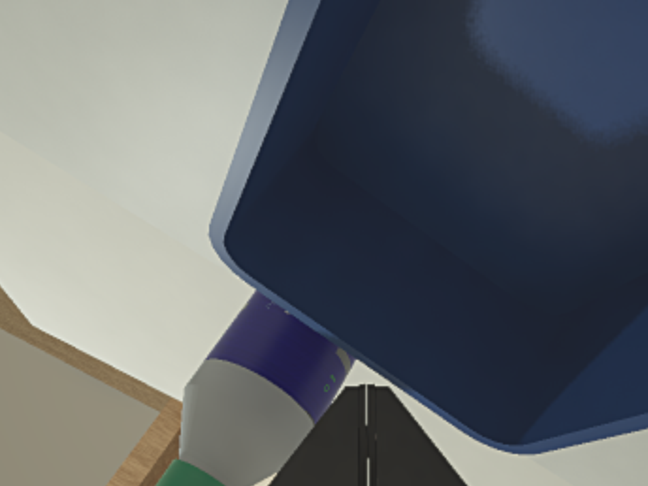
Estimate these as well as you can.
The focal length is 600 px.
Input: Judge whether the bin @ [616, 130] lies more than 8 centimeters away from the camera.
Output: yep
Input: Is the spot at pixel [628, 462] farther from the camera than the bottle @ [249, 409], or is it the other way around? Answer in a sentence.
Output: Between the bottle @ [249, 409] and the spot at pixel [628, 462], the one that lies farther from the camera is the spot at pixel [628, 462].
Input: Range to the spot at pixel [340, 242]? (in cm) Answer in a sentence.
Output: From the lens, the spot at pixel [340, 242] is about 22.5 centimeters away.
